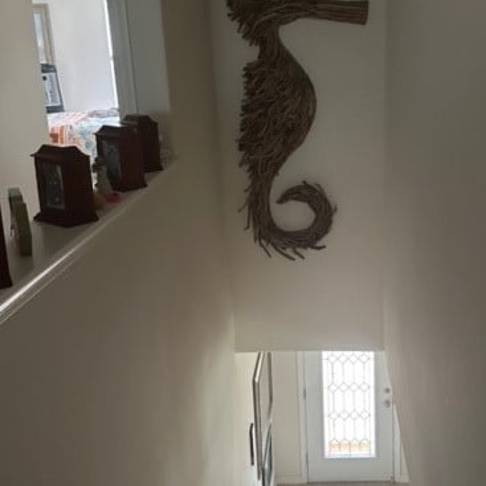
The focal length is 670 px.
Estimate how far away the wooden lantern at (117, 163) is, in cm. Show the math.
Opposite edges: (114, 125), (125, 192)
Real size ≈ 18.8 cm
Size in the image = √((125 − 114)² + (192 − 125)²) = 68 px
Depth = focal length × real size ÷ size in the image = 670 × 18.8 ÷ 68 = 185.2 cm
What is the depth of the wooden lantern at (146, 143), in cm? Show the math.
Opposite edges: (134, 114), (160, 171)
Real size ≈ 19.1 cm
Size in the image = √((160 − 134)² + (171 − 114)²) = 63 px
Depth = focal length × real size ÷ size in the image = 670 × 19.1 ÷ 63 = 203.1 cm
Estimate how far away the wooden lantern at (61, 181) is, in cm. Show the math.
Opposite edges: (64, 146), (64, 228)
Real size ≈ 18.4 cm
Size in the image = 228 − 146 = 82 px
Depth = focal length × real size ÷ size in the image = 670 × 18.4 ÷ 82 = 150.3 cm
